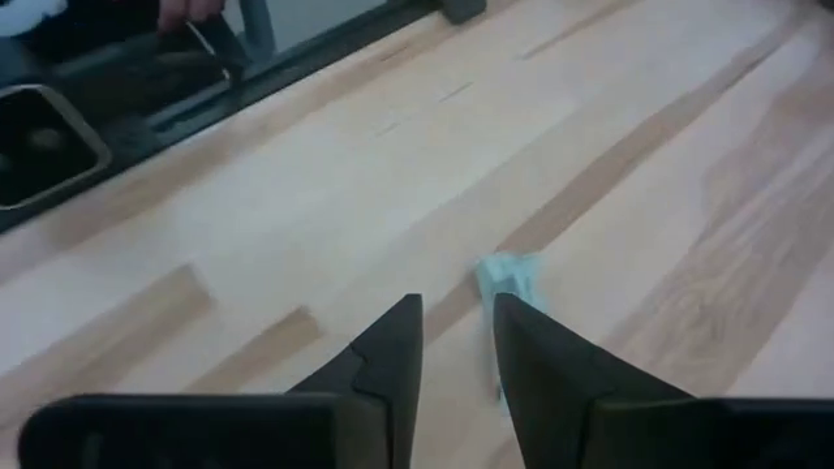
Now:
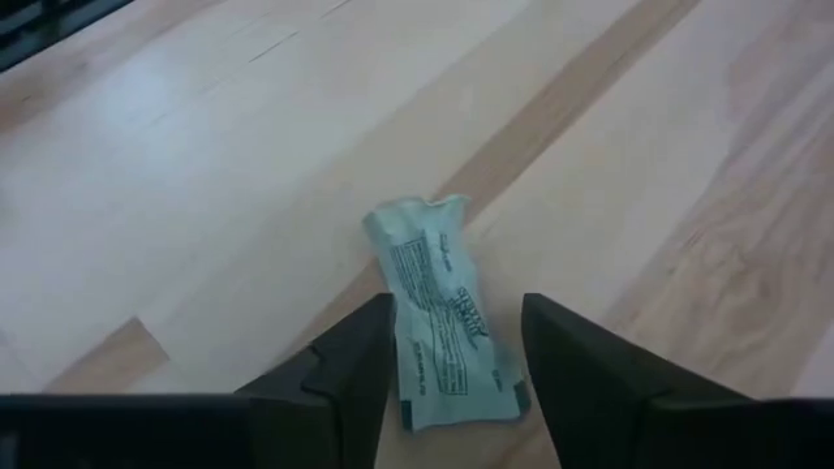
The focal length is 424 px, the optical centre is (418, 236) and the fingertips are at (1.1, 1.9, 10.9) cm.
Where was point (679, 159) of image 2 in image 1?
[667, 236]
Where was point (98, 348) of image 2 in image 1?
[278, 323]
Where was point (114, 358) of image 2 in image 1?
[285, 333]
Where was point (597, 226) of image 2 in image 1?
[609, 278]
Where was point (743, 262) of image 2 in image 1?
[702, 310]
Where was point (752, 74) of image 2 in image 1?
[722, 180]
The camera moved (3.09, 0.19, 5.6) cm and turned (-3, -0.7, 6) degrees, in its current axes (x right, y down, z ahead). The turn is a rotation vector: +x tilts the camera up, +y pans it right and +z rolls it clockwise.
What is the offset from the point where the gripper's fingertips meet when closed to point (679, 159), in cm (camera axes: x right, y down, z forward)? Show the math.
Same point in image 1: (667, 236)
Lens distortion: small
Without the rotation = (667, 236) rotated by (3, 0.7, -6) degrees = (672, 187)
Parallax in y = 187 - 159 = 28 px
Pixels from centre = 187 - 236 = -49 px
Depth = (focal length × move down - pixels from centre × move ahead) / parallax = (424 × 0.19 - (-49) × 5.6) / 28 = (80.56 - (-274.4)) / 28 = 354.96 / 28 = 12.7 cm
Right of the camera = (x - centre x) × depth / focal length = (679 - 418) × 12.7 / 424 = 7.8 cm
Down from the camera = (y - centre y) × depth / focal length = (159 - 236) × 12.7 / 424 = -2.3 cm
From the fingertips = (right, down, depth) - fingertips = (7.8, -2.3, 12.7) - (1.1, 1.9, 10.9) = (6.7, -4.2, 1.8) cm
Is that point where the fingertips would close? no
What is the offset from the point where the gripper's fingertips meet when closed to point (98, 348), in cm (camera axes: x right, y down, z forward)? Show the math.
Same point in image 1: (278, 323)
Lens distortion: small
Without the rotation = (278, 323) rotated by (3, 0.7, -6) degrees = (294, 313)
Parallax in x = 294 - 98 = 196 px
Pixels from centre = 294 - 418 = -124 px
Depth = (focal length × move right - pixels from centre × move ahead) / parallax = (424 × 3.09 - (-124) × 5.6) / 196 = (1310.16 - (-694.4)) / 196 = 2004.56 / 196 = 10.2 cm
Right of the camera = (x - centre x) × depth / focal length = (98 - 418) × 10.2 / 424 = -7.7 cm
Down from the camera = (y - centre y) × depth / focal length = (348 - 236) × 10.2 / 424 = 2.7 cm
From the fingertips = (right, down, depth) - fingertips = (-7.7, 2.7, 10.2) - (1.1, 1.9, 10.9) = (-8.8, 0.8, -0.7) cm
Is that point where the fingertips would close? no
